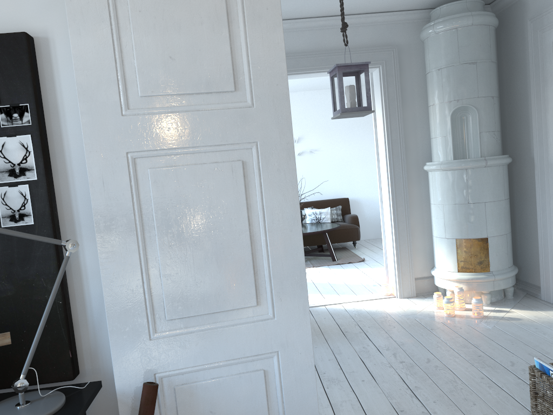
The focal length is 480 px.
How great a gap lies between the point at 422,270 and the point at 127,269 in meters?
3.95

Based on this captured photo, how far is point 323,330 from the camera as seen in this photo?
4.14 metres

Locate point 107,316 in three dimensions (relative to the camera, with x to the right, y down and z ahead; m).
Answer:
(-0.53, 0.32, 1.51)

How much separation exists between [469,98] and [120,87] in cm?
358

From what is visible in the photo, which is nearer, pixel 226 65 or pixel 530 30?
pixel 226 65

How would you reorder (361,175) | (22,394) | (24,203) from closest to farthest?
(22,394)
(24,203)
(361,175)

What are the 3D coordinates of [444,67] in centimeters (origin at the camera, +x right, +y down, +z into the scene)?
(151, -134, 430)

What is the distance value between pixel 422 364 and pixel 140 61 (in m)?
2.70

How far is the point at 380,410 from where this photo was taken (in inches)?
106

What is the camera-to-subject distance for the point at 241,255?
5.24 ft

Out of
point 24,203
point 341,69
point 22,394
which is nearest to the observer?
point 22,394

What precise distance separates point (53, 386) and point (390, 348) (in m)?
2.60

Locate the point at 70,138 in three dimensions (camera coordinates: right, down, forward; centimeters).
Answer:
(-70, -26, 163)

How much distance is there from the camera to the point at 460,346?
11.4ft

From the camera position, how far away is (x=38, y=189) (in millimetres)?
1580

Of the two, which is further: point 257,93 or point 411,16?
point 411,16

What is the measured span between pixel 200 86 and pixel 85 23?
0.38 metres

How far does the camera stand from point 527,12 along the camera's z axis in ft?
14.0

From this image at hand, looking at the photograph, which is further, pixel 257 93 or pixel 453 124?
pixel 453 124

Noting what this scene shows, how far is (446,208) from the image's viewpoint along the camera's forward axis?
174 inches

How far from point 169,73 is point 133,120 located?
0.61ft

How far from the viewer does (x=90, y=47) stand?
145 centimetres

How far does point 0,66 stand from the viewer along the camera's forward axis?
1.54 m
